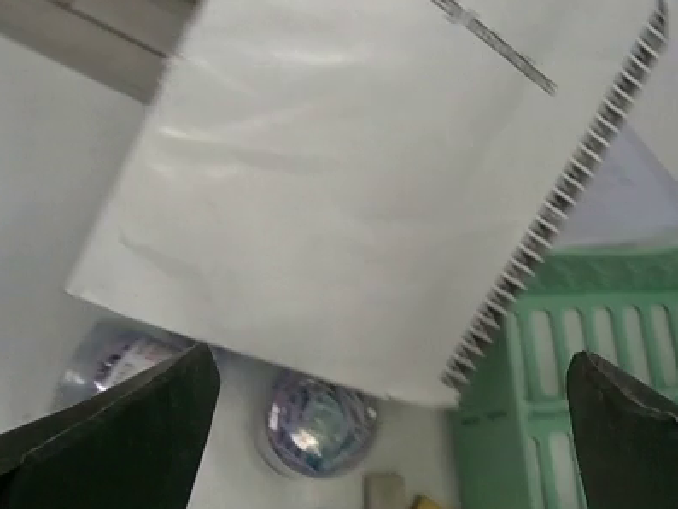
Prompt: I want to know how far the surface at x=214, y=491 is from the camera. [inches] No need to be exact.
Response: Around 14 in.

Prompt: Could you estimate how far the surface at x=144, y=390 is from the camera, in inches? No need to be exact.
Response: Around 5 in.

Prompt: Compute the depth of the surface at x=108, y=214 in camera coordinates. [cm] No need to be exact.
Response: Around 24 cm.

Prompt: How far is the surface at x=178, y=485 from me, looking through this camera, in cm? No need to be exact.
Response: Around 13 cm.

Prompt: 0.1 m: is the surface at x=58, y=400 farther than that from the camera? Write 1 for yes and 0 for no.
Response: 1

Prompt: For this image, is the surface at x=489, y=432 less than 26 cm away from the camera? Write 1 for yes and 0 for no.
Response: 0

